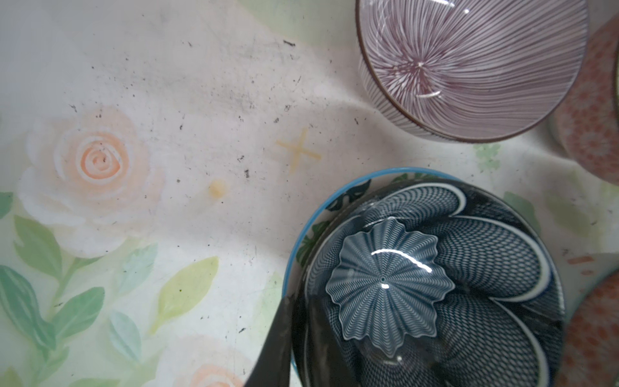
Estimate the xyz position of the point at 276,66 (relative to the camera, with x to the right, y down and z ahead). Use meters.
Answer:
(-0.018, -0.081, 0.156)

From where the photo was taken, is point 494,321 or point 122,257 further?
point 122,257

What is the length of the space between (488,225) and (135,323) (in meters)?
0.223

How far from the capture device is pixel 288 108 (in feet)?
0.514

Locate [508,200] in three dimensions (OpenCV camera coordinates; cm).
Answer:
(15.5, 1.0, 16.2)

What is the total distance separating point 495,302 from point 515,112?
0.300ft

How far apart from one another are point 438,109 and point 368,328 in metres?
0.136

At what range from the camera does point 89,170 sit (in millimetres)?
152

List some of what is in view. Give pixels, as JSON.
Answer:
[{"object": "blue-rimmed leaf bowl", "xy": [303, 231]}]

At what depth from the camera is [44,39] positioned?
0.151 m

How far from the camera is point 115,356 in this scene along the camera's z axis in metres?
0.152

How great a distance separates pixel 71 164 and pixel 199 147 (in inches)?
3.47

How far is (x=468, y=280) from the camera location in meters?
0.117

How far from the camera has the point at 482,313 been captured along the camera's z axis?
111mm

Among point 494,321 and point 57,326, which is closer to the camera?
point 494,321

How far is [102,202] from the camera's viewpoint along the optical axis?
15.2cm

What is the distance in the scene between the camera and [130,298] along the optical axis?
0.499 ft

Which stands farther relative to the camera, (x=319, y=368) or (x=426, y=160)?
(x=426, y=160)
